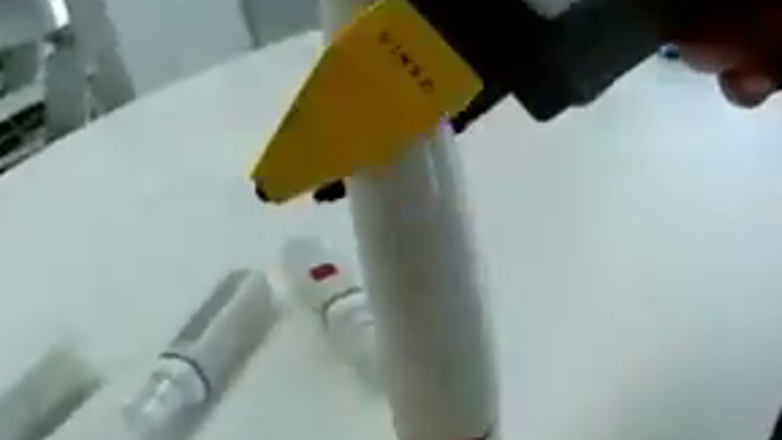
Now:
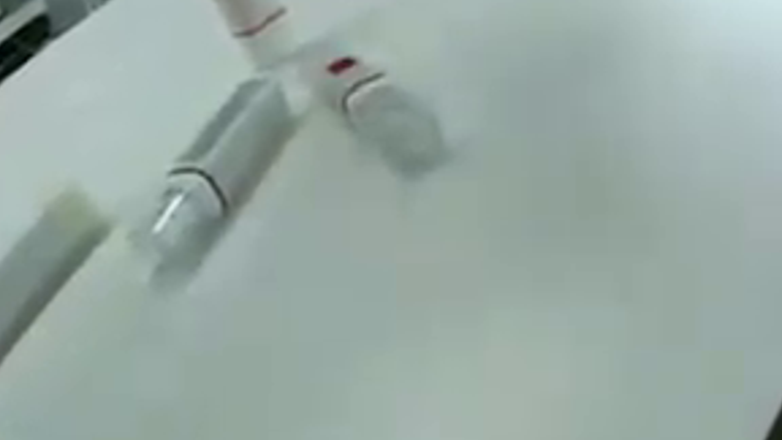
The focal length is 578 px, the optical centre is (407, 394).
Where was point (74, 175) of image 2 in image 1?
[65, 319]
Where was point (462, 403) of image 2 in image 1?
out of view
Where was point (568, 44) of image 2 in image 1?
[530, 254]
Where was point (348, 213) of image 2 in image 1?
[321, 416]
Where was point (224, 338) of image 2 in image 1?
out of view
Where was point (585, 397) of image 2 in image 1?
out of view
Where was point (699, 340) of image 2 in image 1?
out of view
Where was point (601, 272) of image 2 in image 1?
out of view
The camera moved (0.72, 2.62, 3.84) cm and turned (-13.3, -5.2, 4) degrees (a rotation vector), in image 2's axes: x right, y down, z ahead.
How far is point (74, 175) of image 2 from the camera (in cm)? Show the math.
Match in image 1: (65, 319)
Lens distortion: too large to triangulate
Estimated depth ~ 36.1 cm
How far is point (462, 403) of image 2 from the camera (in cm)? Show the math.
Match in image 1: out of view, so can't triangulate
Estimated depth ~ 18.1 cm
